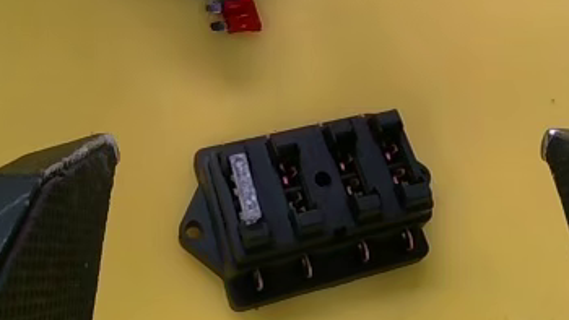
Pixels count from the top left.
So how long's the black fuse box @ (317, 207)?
~76 mm
